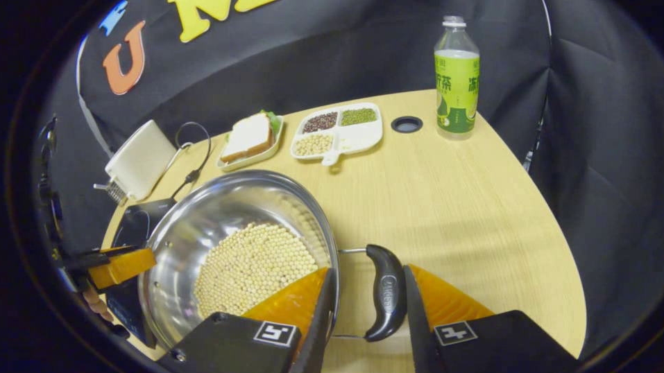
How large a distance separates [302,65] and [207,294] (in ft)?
1.961

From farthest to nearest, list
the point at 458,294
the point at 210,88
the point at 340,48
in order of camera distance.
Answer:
the point at 210,88 → the point at 340,48 → the point at 458,294

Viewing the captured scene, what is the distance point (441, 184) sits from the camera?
249mm

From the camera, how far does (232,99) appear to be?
1.929 feet

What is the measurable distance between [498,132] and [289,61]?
0.714 metres

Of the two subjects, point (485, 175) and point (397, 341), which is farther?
point (485, 175)

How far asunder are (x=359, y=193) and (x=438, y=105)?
0.188 meters

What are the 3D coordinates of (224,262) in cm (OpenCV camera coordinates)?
(-13.5, 10.4, 23.8)

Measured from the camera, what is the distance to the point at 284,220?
0.791 feet

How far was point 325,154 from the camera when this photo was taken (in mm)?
336

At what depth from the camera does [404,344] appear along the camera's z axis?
0.140 meters

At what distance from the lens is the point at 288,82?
0.554m

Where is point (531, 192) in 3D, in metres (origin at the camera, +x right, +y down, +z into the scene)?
(0.238, 0.010, 0.190)

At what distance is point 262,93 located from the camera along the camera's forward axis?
1.897 feet

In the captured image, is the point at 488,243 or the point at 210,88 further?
the point at 210,88

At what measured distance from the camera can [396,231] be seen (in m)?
0.227

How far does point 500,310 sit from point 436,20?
67.3 centimetres

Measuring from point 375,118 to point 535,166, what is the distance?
2.546 ft

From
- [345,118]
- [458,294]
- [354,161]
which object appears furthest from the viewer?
[345,118]

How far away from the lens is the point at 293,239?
231mm

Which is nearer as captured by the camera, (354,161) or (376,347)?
(376,347)

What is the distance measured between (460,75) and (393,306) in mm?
290

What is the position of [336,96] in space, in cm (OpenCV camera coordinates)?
(0.7, -28.8, 58.6)
